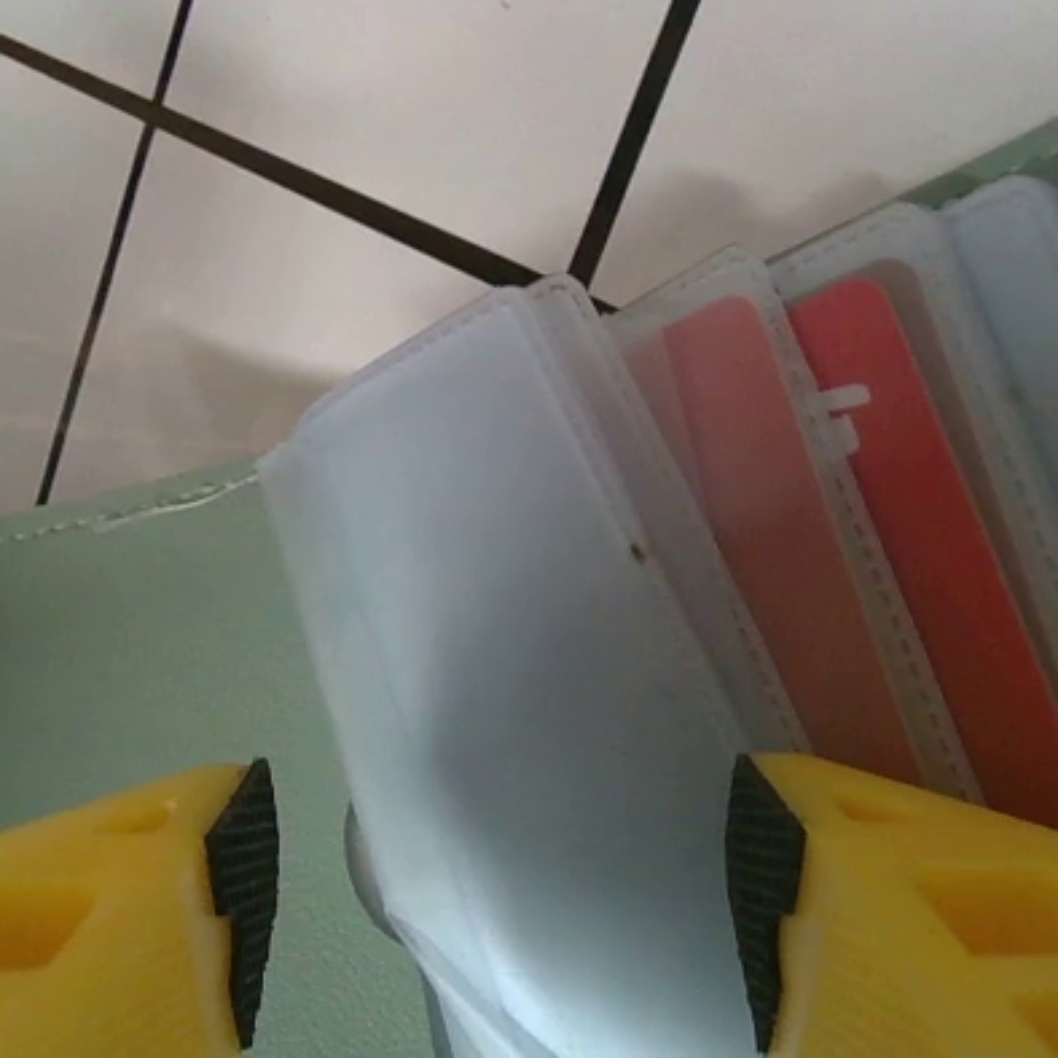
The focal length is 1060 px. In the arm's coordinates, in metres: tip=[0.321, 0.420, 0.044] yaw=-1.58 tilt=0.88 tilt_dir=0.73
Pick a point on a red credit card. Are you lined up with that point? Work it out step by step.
Red credit card: at (1000, 696)
Where the gripper would land if lowered vertically: (583, 792)
Gap right in the image ≈ 0.036 m
Gap up in the image ≈ 0.010 m
Image right, in the arm's axes = (cos(yaw), sin(yaw)) = (cos(-1.58), sin(-1.58)) = (-0.009, -1.000)
Image up, in the arm's axes = (-sin(yaw), cos(yaw)) = (1.000, -0.009)
Move = gap right · image right + gap up · image up = 0.036 · (-0.009, -1.000) + 0.010 · (1.000, -0.009) = (0.010, -0.036) m
New position = tip + move = (0.321, 0.420) + (0.010, -0.036) = (0.331, 0.384) m
Length of the move = √(0.010² + (-0.036)²) = 0.037 m
Lined up (within 0.02 m)? 0.037 ≥ 0.02, so no
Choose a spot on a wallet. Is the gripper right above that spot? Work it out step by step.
Wallet: at (1053, 326)
Where the gripper would land if lowered vertically: (583, 792)
Gap right in the image ≈ 0.042 m
Gap up in the image ≈ 0.042 m
Image right, in the arm's axes = (cos(yaw), sin(yaw)) = (cos(-1.58), sin(-1.58)) = (-0.009, -1.000)
Image up, in the arm's axes = (-sin(yaw), cos(yaw)) = (1.000, -0.009)
Move = gap right · image right + gap up · image up = 0.042 · (-0.009, -1.000) + 0.042 · (1.000, -0.009) = (0.042, -0.042) m
New position = tip + move = (0.321, 0.420) + (0.042, -0.042) = (0.363, 0.378) m
Length of the move = √(0.042² + (-0.042)²) = 0.059 m
Lined up (within 0.02 m)? 0.059 ≥ 0.02, so no
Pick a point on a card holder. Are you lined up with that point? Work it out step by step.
Card holder: at (1019, 237)
Where the gripper would land if lowered vertically: (583, 792)
Gap right in the image ≈ 0.040 m
Gap up in the image ≈ 0.050 m
Image right, in the arm's axes = (cos(yaw), sin(yaw)) = (cos(-1.58), sin(-1.58)) = (-0.009, -1.000)
Image up, in the arm's axes = (-sin(yaw), cos(yaw)) = (1.000, -0.009)
Move = gap right · image right + gap up · image up = 0.040 · (-0.009, -1.000) + 0.050 · (1.000, -0.009) = (0.050, -0.040) m
New position = tip + move = (0.321, 0.420) + (0.050, -0.040) = (0.371, 0.380) m
Length of the move = √(0.050² + (-0.040)²) = 0.064 m
Lined up (within 0.02 m)? 0.064 ≥ 0.02, so no
